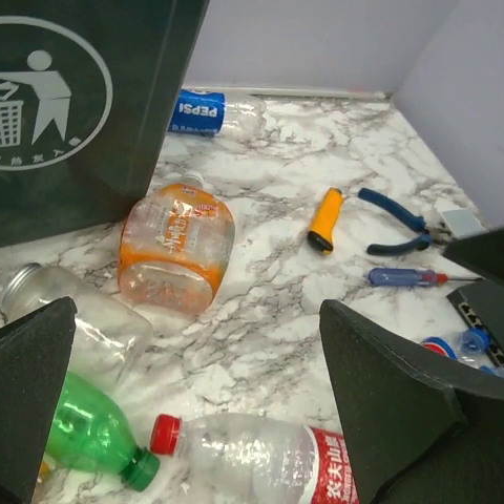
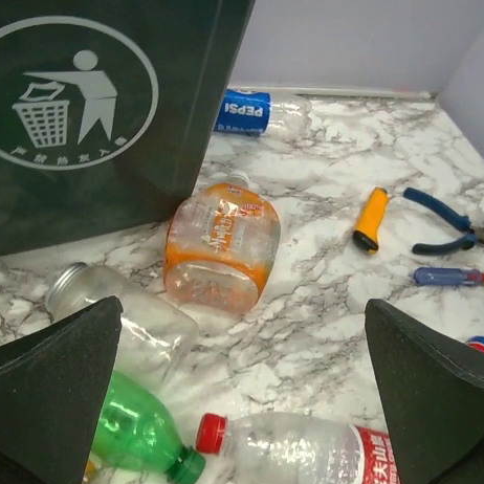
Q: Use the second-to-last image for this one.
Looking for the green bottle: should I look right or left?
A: Left.
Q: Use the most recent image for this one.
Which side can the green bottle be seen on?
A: Left.
